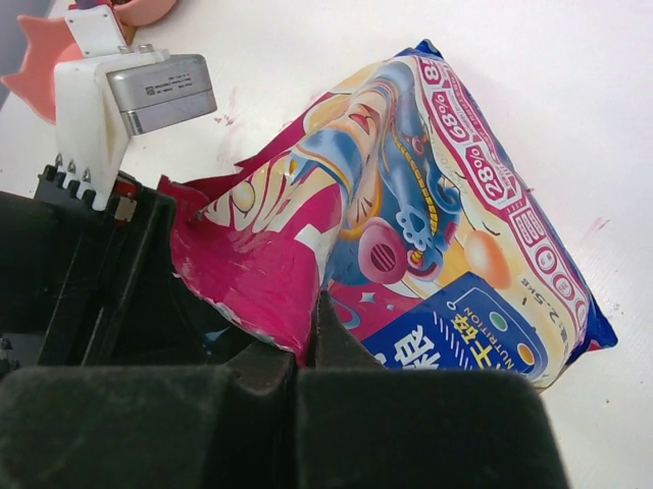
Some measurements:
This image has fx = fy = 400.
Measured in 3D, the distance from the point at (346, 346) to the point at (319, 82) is 40.8 centimeters.
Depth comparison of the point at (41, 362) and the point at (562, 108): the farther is the point at (562, 108).
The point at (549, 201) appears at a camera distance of 38.7 centimeters.
